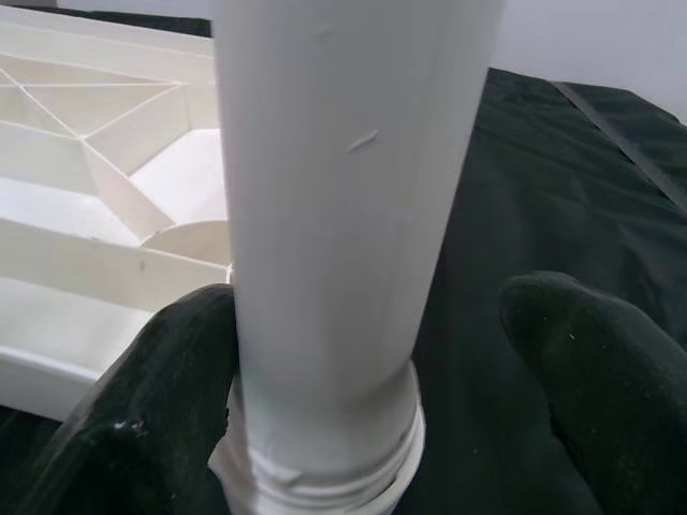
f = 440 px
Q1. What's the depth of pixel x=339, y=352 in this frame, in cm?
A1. 7.0 cm

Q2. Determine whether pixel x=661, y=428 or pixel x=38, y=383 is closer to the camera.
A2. pixel x=661, y=428

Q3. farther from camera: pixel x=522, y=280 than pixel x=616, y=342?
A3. yes

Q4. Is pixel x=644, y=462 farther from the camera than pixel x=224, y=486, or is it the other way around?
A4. pixel x=224, y=486

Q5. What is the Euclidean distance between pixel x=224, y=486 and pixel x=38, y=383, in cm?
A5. 6.3 cm

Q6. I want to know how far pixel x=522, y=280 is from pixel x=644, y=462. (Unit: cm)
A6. 4.0 cm

